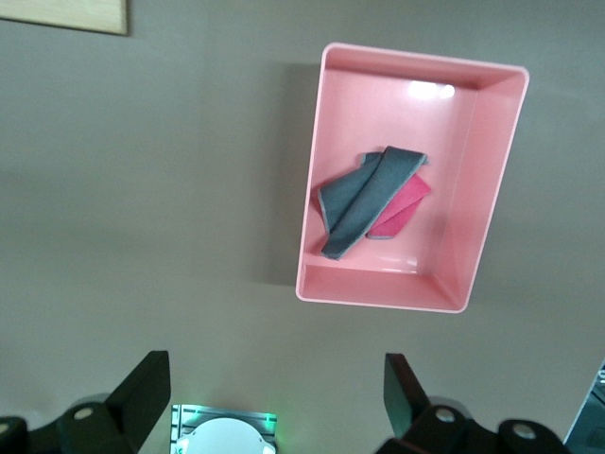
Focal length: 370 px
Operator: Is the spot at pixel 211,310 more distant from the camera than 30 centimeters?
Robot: Yes
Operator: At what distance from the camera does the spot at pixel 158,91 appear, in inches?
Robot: 19.8 inches
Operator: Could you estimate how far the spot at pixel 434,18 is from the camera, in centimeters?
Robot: 48.5 centimeters
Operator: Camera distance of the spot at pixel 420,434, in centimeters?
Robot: 9.6 centimeters
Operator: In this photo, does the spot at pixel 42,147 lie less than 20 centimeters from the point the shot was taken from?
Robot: No
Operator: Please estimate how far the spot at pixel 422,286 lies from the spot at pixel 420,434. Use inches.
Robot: 19.6 inches
